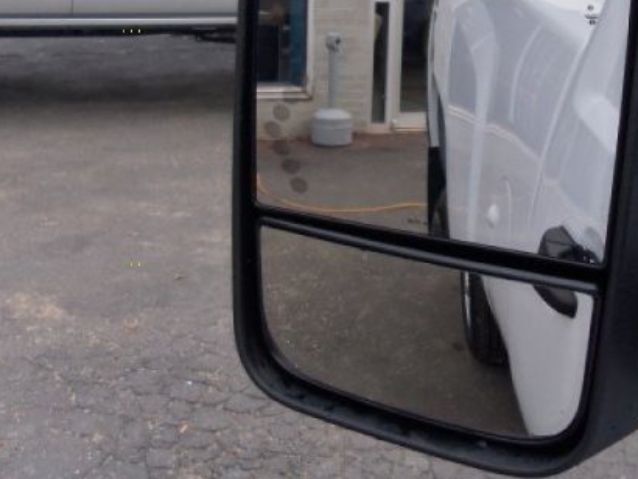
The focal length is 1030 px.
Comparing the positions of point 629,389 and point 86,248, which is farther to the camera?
point 86,248

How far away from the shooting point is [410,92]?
141cm

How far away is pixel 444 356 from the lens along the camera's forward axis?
132 cm

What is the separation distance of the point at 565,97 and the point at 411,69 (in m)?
0.37

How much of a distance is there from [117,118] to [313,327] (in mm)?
6921

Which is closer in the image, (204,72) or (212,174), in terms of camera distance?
(212,174)

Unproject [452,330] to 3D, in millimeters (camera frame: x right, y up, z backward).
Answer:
(177, -121, -1373)

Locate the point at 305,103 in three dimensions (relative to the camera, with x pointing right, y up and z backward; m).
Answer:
(-0.02, 0.19, -1.41)

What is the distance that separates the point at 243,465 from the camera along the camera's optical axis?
3523 mm

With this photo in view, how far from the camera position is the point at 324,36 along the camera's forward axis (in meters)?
1.51

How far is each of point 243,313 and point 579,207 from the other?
0.54m

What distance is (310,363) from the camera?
1441mm

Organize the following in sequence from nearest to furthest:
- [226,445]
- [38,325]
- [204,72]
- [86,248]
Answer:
[226,445] < [38,325] < [86,248] < [204,72]

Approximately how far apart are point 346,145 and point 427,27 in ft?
1.06

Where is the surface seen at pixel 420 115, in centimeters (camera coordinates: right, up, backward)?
(14, 17, -141)

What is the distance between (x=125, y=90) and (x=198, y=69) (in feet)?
3.67

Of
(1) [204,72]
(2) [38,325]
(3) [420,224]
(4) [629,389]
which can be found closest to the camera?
(4) [629,389]

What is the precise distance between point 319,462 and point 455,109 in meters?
2.37

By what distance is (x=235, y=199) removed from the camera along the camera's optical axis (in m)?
1.36

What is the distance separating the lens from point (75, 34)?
8.34 meters

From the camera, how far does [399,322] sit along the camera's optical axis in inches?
57.0

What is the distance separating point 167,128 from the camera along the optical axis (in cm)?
779

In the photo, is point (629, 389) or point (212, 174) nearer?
point (629, 389)
